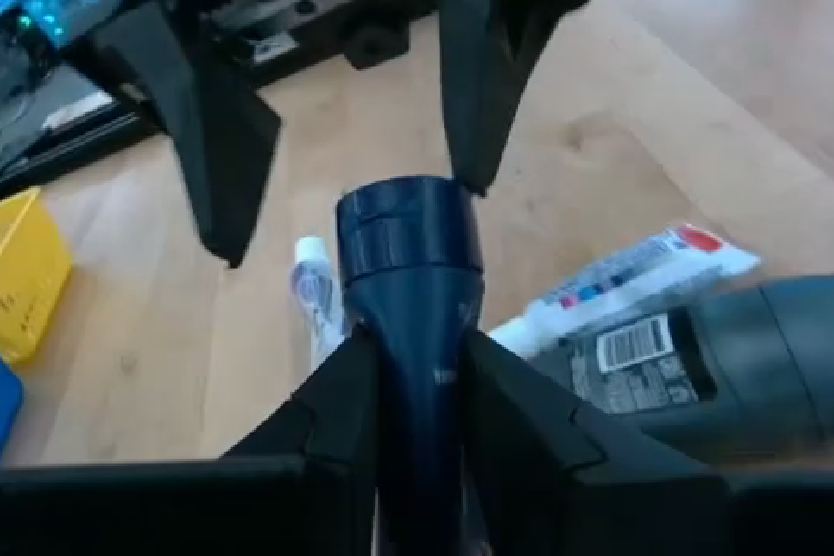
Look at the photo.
Query: During a right-to-left gripper sweep in the camera's view, is the grey bottle seen at (750, 349) reached before or after the gripper's present spot?
Result: before
Query: From the camera's perspective, is 'to the right of the grey bottle seen at (750, 349)' a wrong description of where the small dark blue bottle seen at (408, 271) is?
Result: yes
Query: Towing the grey bottle seen at (750, 349) and the small dark blue bottle seen at (408, 271) away from the lens together, is the small dark blue bottle seen at (408, 271) the trailing one?
Result: yes
Query: If the arm drove the camera straight at either of the grey bottle seen at (750, 349) or the small dark blue bottle seen at (408, 271) at the same speed, which would leave less time to stop before impact?
Result: the small dark blue bottle
